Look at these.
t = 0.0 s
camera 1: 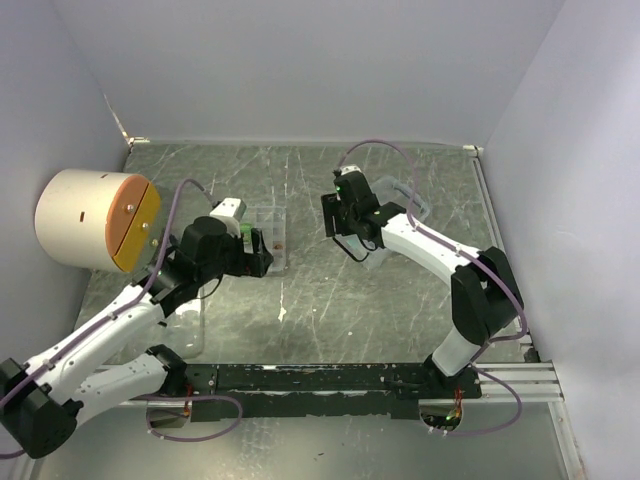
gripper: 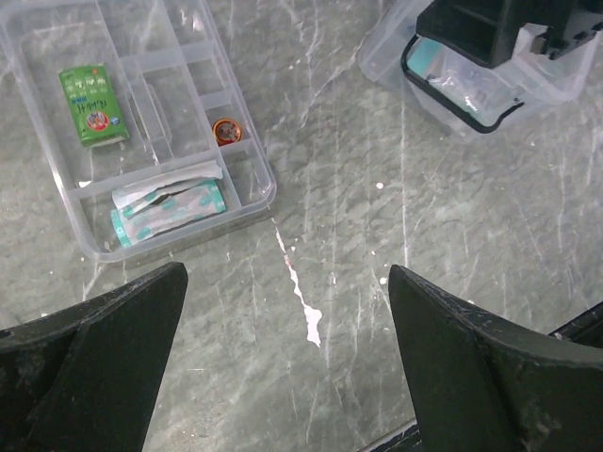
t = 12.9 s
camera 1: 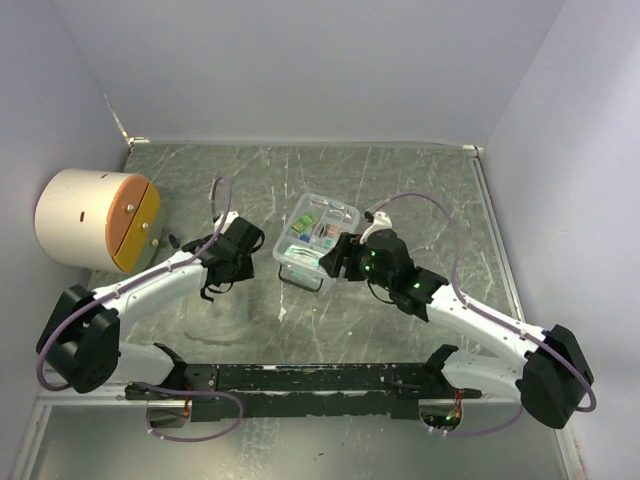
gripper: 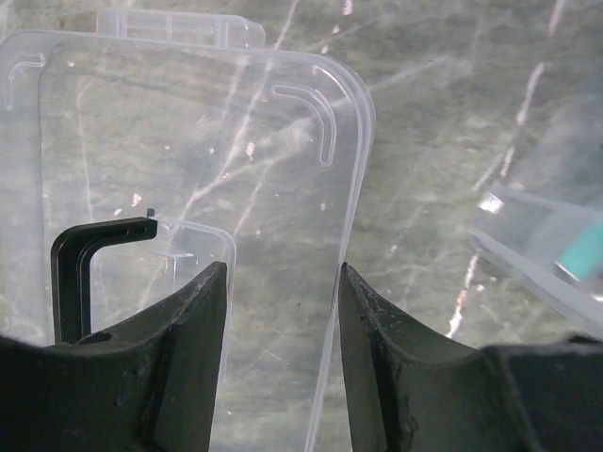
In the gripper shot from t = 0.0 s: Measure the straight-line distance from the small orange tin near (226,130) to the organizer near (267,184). 6.0 cm.
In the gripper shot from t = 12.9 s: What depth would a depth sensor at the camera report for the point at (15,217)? 19.9 cm.
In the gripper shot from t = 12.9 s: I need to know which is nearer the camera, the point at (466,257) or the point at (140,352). The point at (140,352).
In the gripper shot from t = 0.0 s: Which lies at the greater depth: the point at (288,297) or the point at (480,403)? The point at (288,297).
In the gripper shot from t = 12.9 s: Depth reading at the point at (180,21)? 17.5 cm.
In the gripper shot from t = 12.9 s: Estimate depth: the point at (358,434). 9.6 cm.
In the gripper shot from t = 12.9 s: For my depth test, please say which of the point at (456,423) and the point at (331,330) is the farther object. The point at (331,330).
